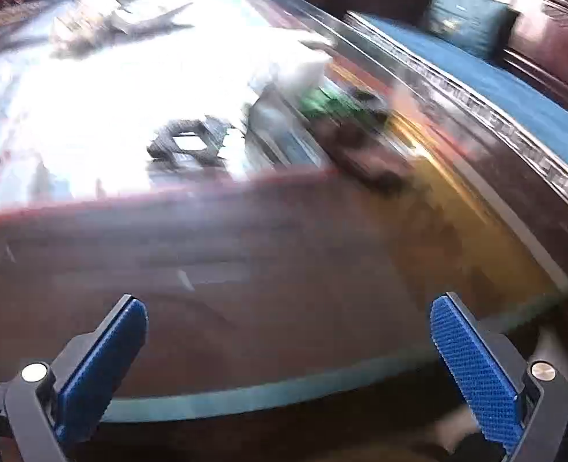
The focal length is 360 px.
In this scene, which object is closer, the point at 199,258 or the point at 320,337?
the point at 320,337

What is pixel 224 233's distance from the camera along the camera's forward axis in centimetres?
23.3

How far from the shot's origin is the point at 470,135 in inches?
16.67

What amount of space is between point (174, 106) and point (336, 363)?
30.2 centimetres

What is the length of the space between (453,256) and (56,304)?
0.891 feet

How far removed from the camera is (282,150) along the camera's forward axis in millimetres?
317

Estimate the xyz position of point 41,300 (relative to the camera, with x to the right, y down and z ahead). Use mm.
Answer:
(-141, 44, 169)

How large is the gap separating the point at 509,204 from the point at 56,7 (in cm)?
122.7

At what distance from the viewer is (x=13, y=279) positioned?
172 mm

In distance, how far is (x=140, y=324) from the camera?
107mm

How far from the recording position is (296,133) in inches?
13.50

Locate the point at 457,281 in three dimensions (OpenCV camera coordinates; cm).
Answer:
(12.3, 3.9, 23.1)

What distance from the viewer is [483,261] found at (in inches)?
9.80

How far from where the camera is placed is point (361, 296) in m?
0.21

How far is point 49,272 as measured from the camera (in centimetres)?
18.3

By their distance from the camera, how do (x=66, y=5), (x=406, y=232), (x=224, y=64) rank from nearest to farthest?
(x=406, y=232) < (x=224, y=64) < (x=66, y=5)

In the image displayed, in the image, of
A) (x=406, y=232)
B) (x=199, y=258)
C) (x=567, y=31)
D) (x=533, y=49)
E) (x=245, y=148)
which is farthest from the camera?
(x=533, y=49)

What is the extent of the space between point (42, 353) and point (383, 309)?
0.20 metres

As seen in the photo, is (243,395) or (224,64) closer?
(243,395)

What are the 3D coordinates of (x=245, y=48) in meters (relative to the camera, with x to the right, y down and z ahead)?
(-0.066, -0.306, 0.539)

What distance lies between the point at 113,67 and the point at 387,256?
43.5 cm

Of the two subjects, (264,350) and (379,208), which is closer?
(264,350)

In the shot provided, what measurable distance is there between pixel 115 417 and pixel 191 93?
13.73 inches
